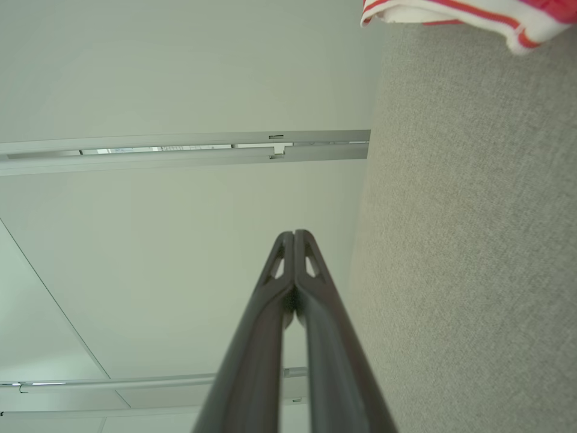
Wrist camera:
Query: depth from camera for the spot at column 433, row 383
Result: It's roughly 24.1cm from the lens.
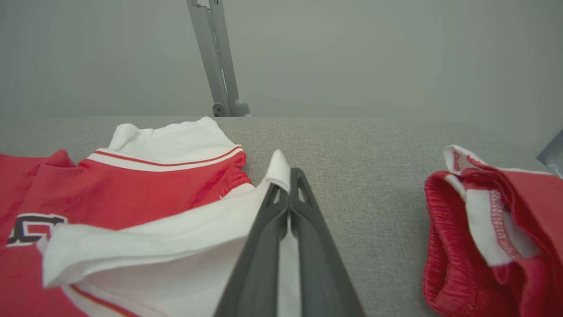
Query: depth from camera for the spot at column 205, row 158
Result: It's roughly 22.3cm from the lens.
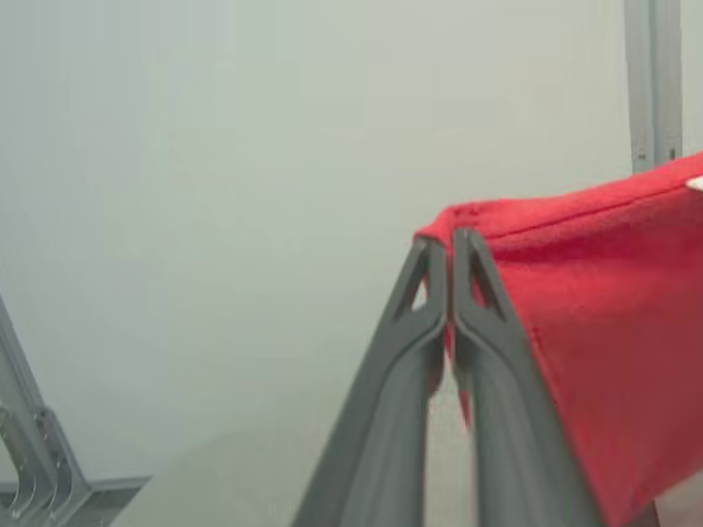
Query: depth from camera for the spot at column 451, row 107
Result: It's roughly 62.6cm from the lens.
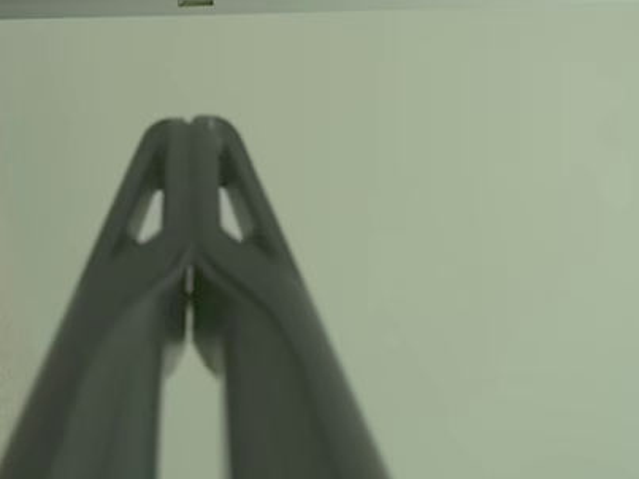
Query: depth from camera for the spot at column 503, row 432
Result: It's roughly 113.4cm from the lens.
